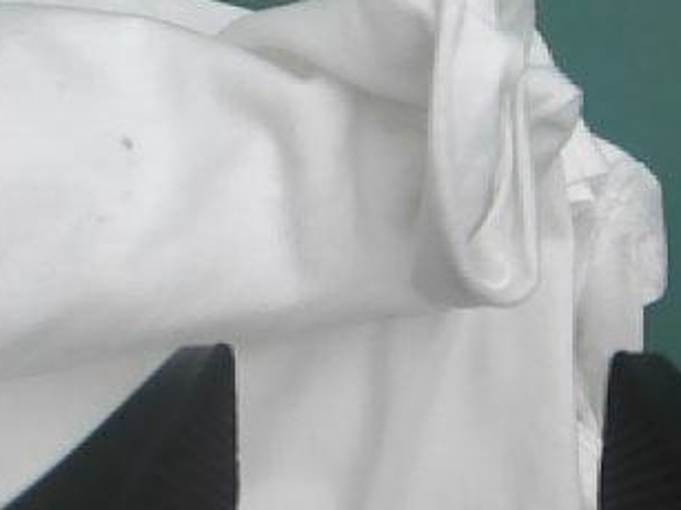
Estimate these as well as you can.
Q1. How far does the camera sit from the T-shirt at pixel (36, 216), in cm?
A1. approximately 18.8 cm

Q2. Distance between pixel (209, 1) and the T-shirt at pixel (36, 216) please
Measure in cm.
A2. approximately 6.9 cm

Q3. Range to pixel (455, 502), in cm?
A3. approximately 22.7 cm

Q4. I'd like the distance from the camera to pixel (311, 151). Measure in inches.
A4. approximately 7.5 in

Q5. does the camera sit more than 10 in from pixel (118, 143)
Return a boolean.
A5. false

